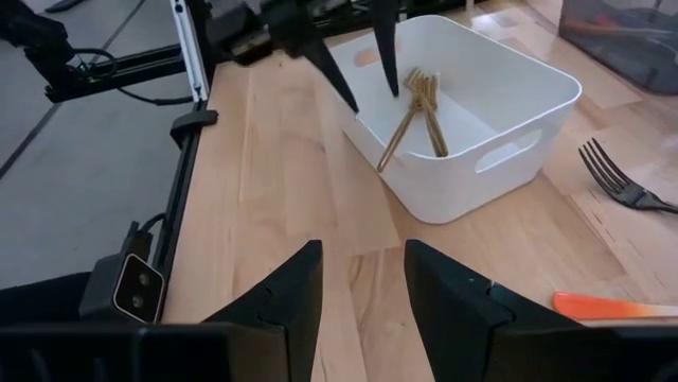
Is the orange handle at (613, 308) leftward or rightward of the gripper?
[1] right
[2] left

1

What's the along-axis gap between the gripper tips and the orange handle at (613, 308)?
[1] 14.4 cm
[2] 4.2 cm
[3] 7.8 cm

3

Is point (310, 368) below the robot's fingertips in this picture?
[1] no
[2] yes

2

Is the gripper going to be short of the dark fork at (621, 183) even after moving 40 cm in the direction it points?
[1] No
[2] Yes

1

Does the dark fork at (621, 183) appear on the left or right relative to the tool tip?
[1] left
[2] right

2

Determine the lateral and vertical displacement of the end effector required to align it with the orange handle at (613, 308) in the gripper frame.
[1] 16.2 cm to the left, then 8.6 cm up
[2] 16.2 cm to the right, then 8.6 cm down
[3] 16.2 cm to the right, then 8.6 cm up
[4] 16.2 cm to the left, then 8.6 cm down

2

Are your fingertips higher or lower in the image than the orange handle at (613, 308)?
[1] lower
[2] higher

2

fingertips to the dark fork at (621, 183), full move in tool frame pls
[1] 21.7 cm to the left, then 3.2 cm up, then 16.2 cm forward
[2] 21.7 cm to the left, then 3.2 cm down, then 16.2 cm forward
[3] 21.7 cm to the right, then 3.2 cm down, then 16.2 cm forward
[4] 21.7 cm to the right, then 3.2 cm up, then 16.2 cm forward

3

